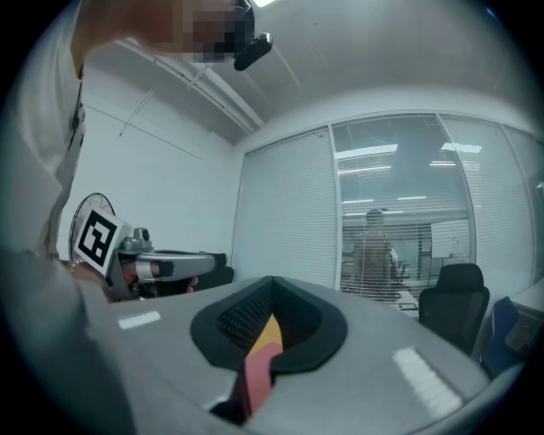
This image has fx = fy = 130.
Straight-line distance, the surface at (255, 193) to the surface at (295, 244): 2 ft.
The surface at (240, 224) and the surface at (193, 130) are 4 ft apart.
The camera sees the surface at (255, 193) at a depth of 4 ft.
